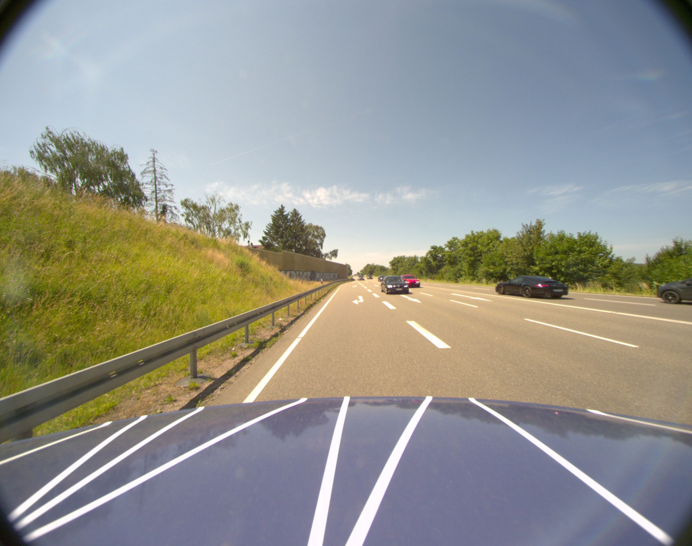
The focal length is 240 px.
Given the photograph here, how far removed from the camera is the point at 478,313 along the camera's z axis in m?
9.86

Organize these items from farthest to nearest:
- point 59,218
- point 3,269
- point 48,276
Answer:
1. point 59,218
2. point 48,276
3. point 3,269

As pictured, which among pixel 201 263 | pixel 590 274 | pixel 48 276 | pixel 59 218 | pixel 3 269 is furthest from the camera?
pixel 590 274

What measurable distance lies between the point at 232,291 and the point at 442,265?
190 feet

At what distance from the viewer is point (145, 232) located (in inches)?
495

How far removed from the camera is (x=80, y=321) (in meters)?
5.11

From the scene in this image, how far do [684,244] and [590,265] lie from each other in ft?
19.1

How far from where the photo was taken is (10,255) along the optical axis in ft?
18.3

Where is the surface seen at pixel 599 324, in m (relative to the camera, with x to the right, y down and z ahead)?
(7.65, 1.48, 7.37)

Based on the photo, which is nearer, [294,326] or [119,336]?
[119,336]

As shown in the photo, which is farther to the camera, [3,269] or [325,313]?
[325,313]

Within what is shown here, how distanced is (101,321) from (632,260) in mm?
35580

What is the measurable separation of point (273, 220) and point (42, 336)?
173 feet

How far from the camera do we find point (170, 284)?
9148mm

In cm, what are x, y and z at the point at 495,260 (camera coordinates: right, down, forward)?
(2034, -217, 3344)

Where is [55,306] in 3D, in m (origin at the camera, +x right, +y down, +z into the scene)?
(-6.28, 0.66, 5.23)

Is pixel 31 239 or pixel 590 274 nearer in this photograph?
pixel 31 239

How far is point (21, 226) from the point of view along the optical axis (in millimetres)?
6473

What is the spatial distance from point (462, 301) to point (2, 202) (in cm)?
1764

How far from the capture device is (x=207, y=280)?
1182 cm

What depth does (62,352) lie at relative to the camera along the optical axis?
462 cm

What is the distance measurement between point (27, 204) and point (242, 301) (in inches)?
296

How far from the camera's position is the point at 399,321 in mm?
8643
